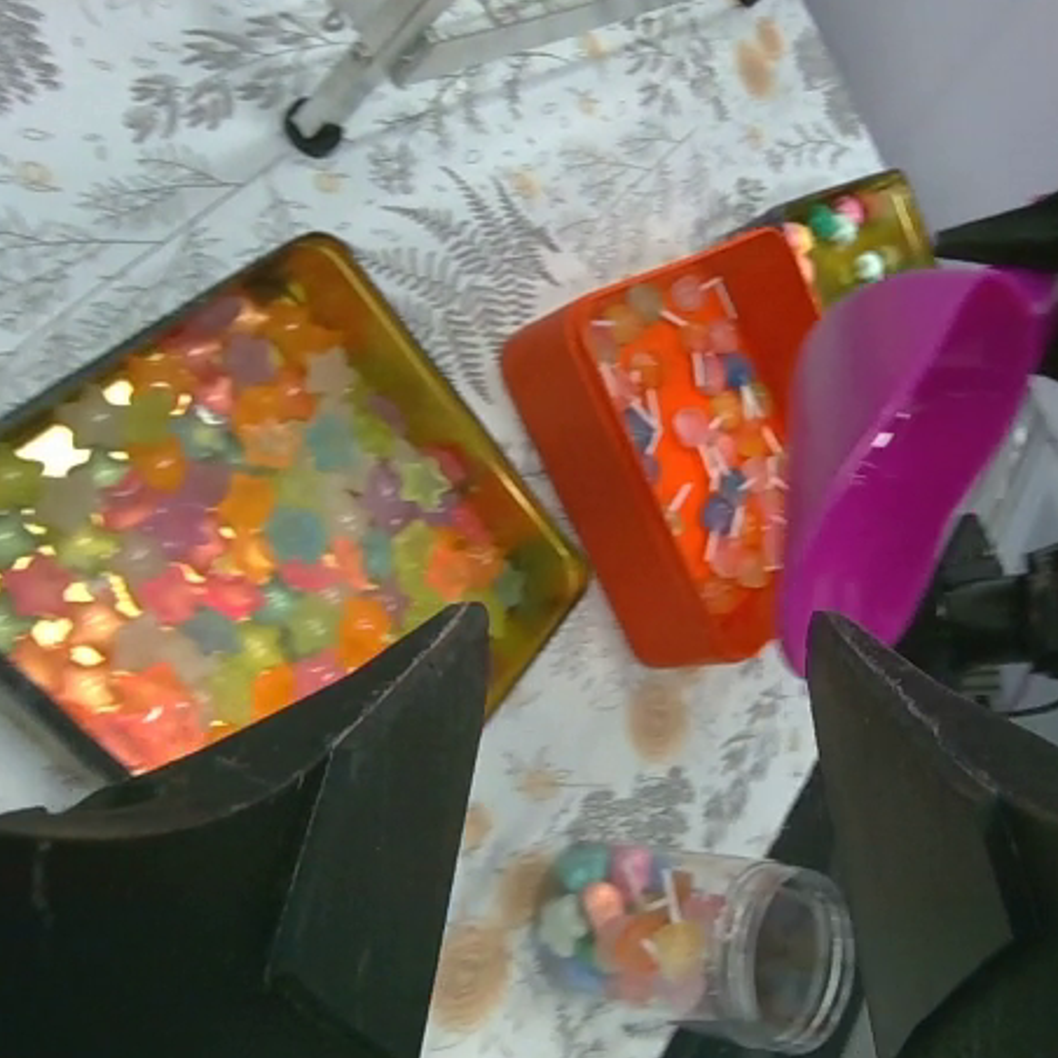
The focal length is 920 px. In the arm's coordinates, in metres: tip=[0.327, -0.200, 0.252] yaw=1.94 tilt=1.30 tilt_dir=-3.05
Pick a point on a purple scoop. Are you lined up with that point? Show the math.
Purple scoop: at (914, 373)
Where the gripper would land, going straight down: (181, 712)
Error right in the picture ≈ 0.051 m
Error up in the picture ≈ 0.055 m
Picture right, in the arm's axes = (cos(yaw), sin(yaw)) = (cos(1.94), sin(1.94)) = (-0.361, 0.933)
Picture up, in the arm's axes = (-sin(yaw), cos(yaw)) = (-0.933, -0.361)
Move = error right × picture right + error up × picture up = 0.051 × (-0.361, 0.933) + 0.055 × (-0.933, -0.361) = (-0.070, 0.028) m
Goal = tip + move = (0.327, -0.200) + (-0.070, 0.028) = (0.257, -0.172) m
Distance to move = √((-0.070)² + 0.028²) = 0.075 m
Lined up (within 0.02 m)? 0.075 ≥ 0.02, so no
